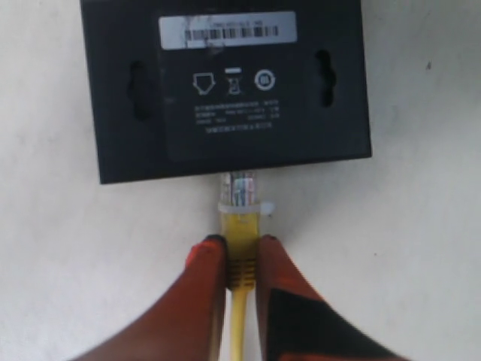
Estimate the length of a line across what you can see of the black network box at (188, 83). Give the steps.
Real span ≈ 7.8 cm
Edges: (91, 92), (364, 67)
Apparent span = √((364 − 91)² + (92 − 67)²) = 274 px
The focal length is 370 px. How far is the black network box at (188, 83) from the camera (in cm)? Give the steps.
Distance from the camera = focal length × real span / apparent span = 370 × 7.8 / 274 = 10.5 cm
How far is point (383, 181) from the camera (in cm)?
13.9
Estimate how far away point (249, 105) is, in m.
0.10
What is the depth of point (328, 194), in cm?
13.6
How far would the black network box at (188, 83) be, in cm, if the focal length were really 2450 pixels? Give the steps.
Distance from the camera = focal length × real span / apparent span = 2450 × 7.8 / 274 = 69.7 cm
